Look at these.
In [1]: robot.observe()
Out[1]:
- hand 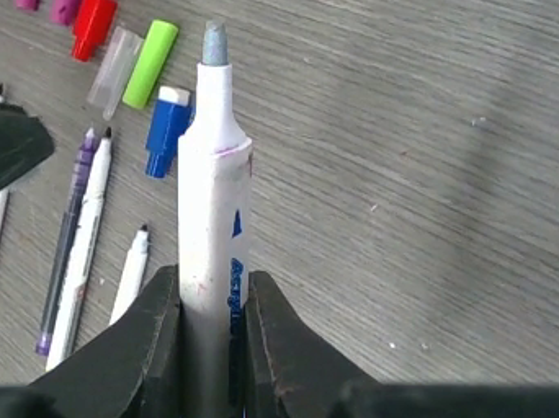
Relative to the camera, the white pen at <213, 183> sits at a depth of 10 centimetres.
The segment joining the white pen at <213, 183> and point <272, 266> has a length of 16 centimetres.
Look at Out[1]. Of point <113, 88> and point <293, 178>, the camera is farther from point <113, 88>.
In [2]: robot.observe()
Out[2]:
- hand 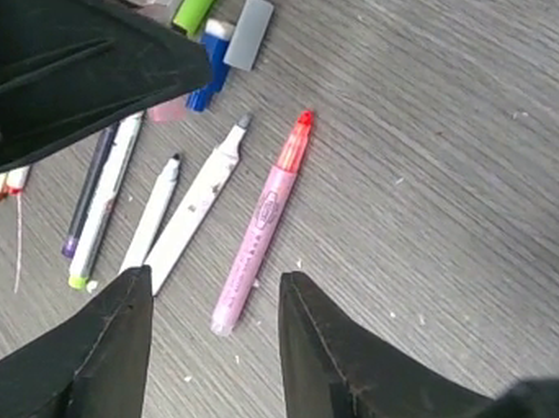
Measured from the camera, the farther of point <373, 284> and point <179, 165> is point <179, 165>.
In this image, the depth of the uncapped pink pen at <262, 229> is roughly 27 centimetres.
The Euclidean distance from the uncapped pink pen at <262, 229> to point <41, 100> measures 11 centimetres.
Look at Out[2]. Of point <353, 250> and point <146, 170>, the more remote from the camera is point <146, 170>.
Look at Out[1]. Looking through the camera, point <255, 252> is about 27 centimetres away.
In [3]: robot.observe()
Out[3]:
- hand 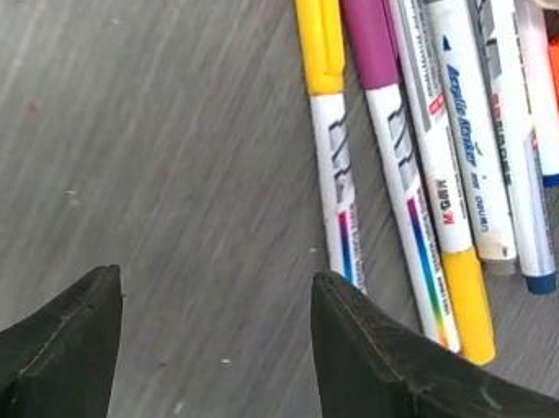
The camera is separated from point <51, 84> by 18 centimetres.
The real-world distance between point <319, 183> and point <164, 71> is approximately 6 centimetres.
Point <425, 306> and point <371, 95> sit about 7 centimetres from each other.
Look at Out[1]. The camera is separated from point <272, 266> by 27 centimetres.
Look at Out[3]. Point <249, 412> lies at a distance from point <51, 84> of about 12 centimetres.
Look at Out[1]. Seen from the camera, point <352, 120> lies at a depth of 25 centimetres.
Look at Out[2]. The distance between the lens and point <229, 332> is 29 centimetres.
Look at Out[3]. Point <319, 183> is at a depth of 21 centimetres.
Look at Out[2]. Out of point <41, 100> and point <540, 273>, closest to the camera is point <41, 100>.
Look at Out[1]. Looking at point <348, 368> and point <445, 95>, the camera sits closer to point <348, 368>.
